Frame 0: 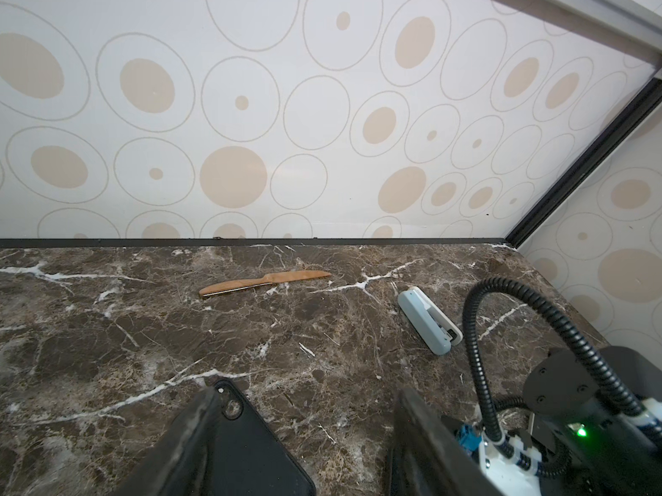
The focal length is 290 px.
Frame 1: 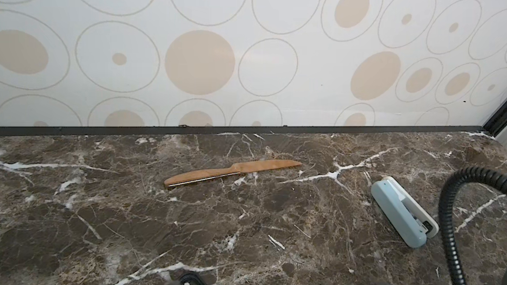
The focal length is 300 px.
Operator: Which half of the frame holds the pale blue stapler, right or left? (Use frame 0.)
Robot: right
